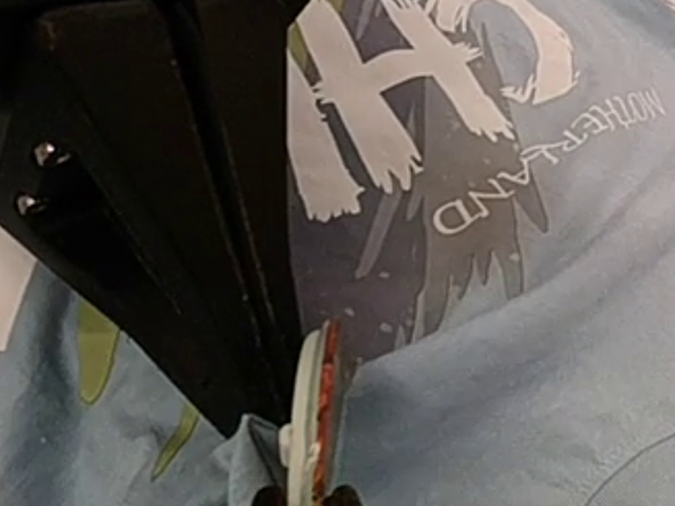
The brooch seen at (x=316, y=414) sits 10 centimeters from the camera.
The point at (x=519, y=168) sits 24 centimeters from the camera.
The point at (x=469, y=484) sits 16 centimeters from the camera.
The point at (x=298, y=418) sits 10 centimeters from the camera.
